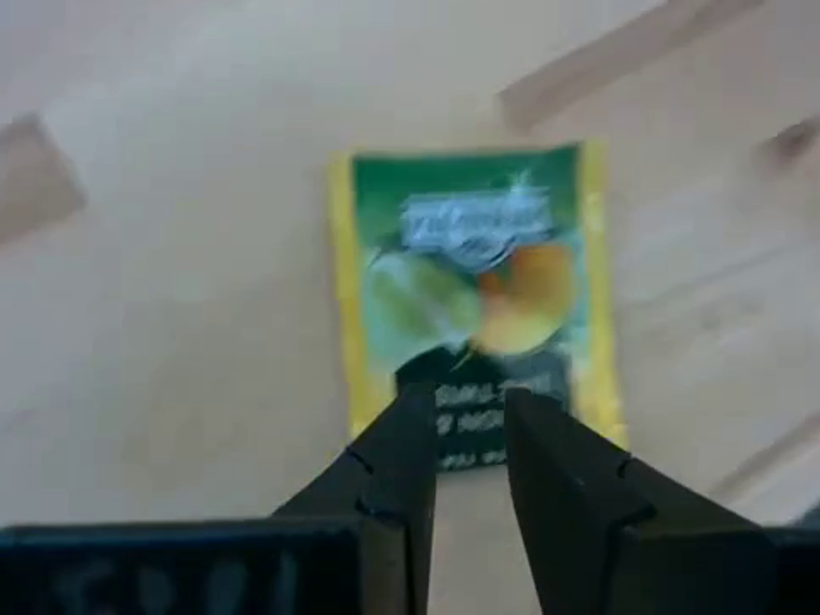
The along-axis distance from the fingertips to the stray sachet located at (468, 228) works out to 1.5 in.
The up/down offset of the stray sachet located at (468, 228) from the tool axis, in the gripper's own frame, is 1.1 in up.
